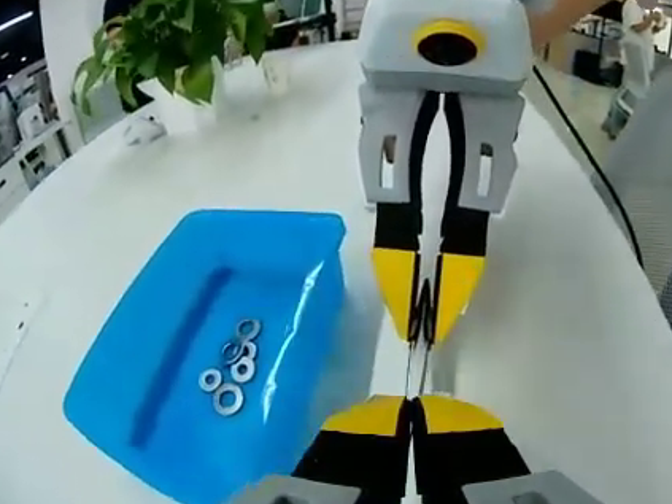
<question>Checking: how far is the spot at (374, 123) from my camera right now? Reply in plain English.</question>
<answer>Estimated at 159 mm.</answer>
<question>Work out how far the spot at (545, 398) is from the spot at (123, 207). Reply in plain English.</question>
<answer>That's roughly 499 mm.</answer>
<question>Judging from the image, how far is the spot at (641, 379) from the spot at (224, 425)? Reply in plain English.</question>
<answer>Best guess: 244 mm.</answer>
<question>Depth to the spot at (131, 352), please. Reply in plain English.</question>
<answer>Somewhere near 174 mm.</answer>
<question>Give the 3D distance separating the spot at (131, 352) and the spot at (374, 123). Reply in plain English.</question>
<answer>approx 195 mm</answer>
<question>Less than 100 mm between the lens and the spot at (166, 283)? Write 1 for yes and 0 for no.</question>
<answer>0</answer>
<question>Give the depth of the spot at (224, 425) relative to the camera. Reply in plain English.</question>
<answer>The depth is 162 mm.</answer>
